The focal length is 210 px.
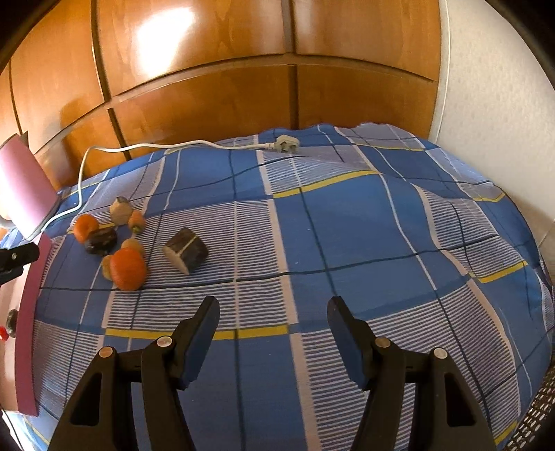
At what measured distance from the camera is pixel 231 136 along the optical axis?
0.40 metres

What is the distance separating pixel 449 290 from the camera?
14.1cm

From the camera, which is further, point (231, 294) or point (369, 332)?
point (231, 294)

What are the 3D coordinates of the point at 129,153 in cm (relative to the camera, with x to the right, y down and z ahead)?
(-32.5, -20.1, 37.4)

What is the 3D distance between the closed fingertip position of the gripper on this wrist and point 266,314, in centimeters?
2.8

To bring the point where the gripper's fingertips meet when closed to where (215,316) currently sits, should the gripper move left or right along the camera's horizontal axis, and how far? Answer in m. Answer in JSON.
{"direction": "left", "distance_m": 0.030}

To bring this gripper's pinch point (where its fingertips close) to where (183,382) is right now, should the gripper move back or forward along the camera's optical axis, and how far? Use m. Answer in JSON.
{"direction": "back", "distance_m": 0.071}

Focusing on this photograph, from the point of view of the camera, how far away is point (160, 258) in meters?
0.19

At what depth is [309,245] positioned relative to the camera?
0.631ft

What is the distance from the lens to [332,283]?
0.541ft

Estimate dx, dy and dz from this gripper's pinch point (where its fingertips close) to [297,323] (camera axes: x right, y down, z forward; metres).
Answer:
(0.016, 0.021, 0.015)

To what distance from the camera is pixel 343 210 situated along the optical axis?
0.22 metres

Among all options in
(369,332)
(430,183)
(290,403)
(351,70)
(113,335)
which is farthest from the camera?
(351,70)

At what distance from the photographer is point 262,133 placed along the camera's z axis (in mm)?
397

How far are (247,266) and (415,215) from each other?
18.5cm

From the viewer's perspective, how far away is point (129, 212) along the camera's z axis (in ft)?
0.77

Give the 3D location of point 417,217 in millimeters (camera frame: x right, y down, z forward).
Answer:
(158, -27, 194)

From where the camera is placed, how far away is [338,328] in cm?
9.0

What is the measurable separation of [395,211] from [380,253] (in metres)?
0.06

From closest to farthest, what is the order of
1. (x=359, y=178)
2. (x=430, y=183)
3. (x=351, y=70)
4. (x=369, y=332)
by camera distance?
(x=369, y=332), (x=359, y=178), (x=430, y=183), (x=351, y=70)

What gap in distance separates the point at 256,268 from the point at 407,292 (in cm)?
13.2

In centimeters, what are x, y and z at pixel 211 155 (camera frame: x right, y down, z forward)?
(-9.0, -12.8, 28.7)

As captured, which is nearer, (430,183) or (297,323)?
(297,323)

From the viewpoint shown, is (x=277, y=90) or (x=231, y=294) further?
(x=277, y=90)

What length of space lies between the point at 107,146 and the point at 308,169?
0.46 meters

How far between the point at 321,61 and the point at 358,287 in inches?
16.37

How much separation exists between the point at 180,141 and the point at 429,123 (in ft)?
2.06
